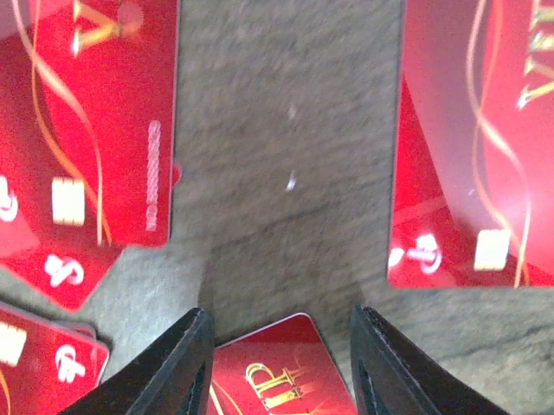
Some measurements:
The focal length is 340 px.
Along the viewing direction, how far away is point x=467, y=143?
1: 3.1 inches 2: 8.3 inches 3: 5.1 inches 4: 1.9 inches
1
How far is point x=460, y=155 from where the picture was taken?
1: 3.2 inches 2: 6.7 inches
1
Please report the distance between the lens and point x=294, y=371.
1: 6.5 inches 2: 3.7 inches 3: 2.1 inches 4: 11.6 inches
2
